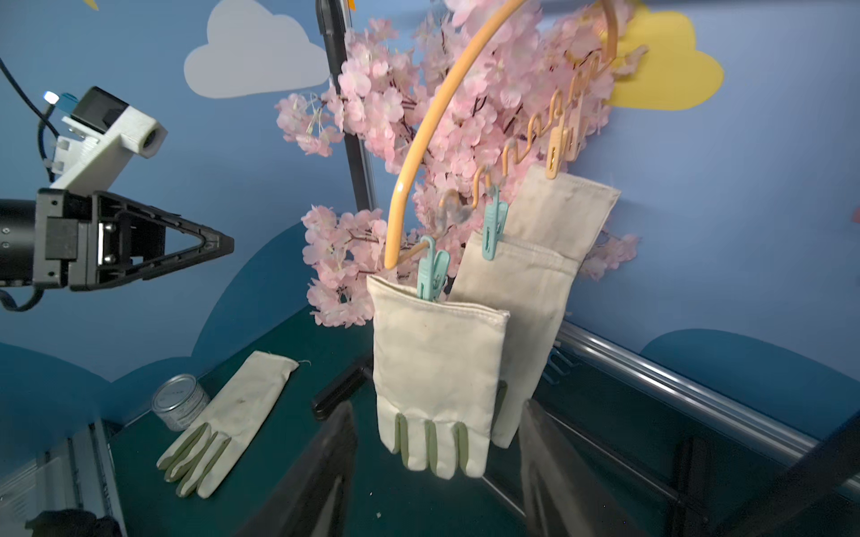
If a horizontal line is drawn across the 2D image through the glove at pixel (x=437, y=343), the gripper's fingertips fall below it.
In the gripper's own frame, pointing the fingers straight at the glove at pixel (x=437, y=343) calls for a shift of 0.003 metres right and 0.060 metres down.
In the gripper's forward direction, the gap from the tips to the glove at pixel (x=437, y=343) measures 0.100 metres.
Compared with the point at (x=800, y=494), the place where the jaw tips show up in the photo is higher.
